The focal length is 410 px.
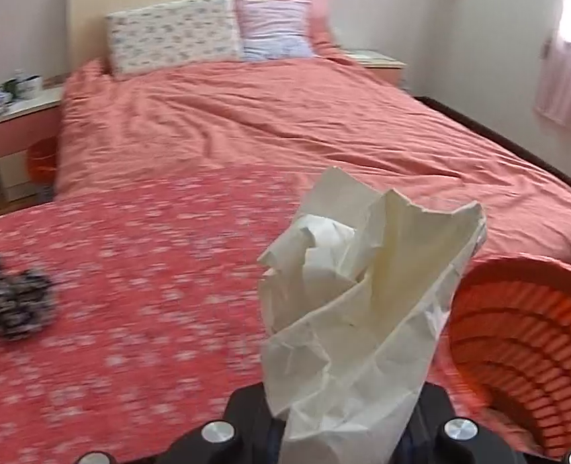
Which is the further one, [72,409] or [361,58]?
[361,58]

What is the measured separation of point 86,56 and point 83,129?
78.4 centimetres

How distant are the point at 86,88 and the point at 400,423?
5.985 feet

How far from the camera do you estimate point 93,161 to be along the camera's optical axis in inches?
42.34

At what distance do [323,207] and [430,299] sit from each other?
0.059 metres

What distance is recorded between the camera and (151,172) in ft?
3.313

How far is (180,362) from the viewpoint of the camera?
0.918 ft

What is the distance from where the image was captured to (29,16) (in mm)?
1577

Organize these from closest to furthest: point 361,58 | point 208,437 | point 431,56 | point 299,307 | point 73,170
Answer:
point 208,437
point 299,307
point 73,170
point 361,58
point 431,56

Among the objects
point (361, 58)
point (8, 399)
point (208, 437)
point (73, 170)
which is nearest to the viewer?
point (208, 437)

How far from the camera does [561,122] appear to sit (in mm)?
1990

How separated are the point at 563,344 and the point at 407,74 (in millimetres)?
2796

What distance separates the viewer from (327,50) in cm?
213.0

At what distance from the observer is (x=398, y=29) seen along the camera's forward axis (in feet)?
8.407

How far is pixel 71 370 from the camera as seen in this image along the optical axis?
0.265m

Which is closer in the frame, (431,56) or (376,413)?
(376,413)

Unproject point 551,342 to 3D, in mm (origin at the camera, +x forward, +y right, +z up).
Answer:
(420, 326, -134)

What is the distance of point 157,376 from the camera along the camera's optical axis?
0.269 m

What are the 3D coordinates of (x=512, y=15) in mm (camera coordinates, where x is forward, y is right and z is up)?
(2115, 1412, 1450)

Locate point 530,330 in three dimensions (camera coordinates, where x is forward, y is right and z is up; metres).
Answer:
(0.434, 0.299, -0.119)

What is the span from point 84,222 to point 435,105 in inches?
118.69

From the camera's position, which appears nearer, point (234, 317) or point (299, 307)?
point (299, 307)

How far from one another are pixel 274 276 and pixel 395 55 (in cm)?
297.4
